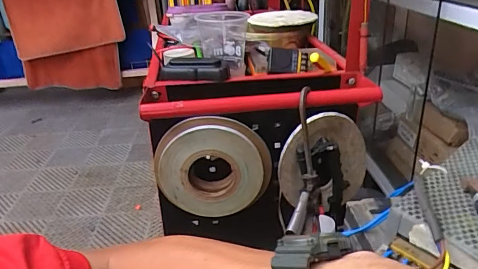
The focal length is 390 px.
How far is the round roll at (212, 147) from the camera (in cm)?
64.0
